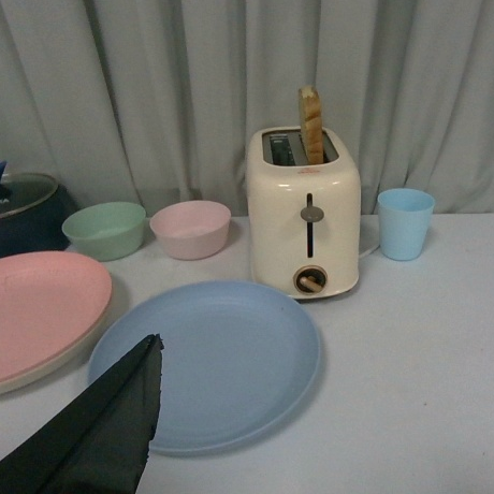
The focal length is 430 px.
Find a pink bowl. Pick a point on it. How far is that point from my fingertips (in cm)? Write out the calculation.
Where the fingertips would meet: at (317, 337), depth ≈ 10.0 cm
Pink bowl: at (179, 220), depth ≈ 67.5 cm
Ahead = object depth − fingertip depth = 67.5 − 10.0 = 57.5 cm
Right of the fingertips ≈ -17.2 cm
Down from the fingertips ≈ -5.5 cm
Straight-line distance = √(ahead² + right² + down²) = √(57.5² + (-17.2)² + (-5.5)²) = 60.3 cm
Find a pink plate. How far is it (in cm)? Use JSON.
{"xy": [19, 314], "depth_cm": 51.2}
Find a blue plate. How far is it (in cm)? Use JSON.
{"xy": [242, 354], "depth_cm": 44.7}
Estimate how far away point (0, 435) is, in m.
0.377
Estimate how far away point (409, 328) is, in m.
0.482
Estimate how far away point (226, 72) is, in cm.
56.9
